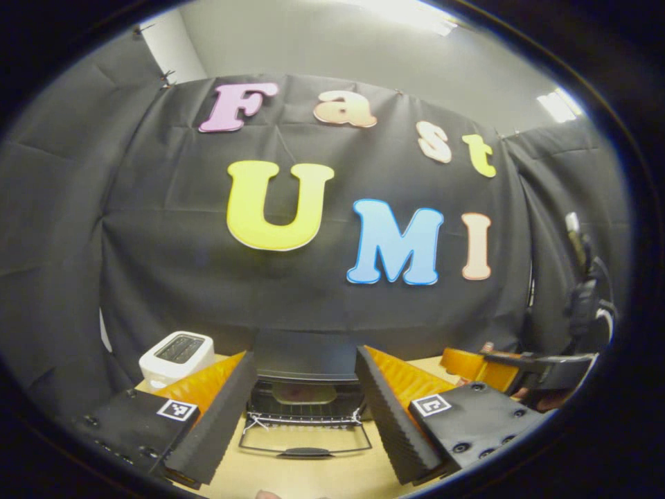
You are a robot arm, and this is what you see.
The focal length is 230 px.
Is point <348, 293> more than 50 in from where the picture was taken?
no
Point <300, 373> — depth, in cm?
36.7 cm
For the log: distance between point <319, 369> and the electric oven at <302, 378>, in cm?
5.3 cm
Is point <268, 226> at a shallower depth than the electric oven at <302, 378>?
no
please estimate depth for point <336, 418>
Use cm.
37.4 cm
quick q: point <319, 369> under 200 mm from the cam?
no
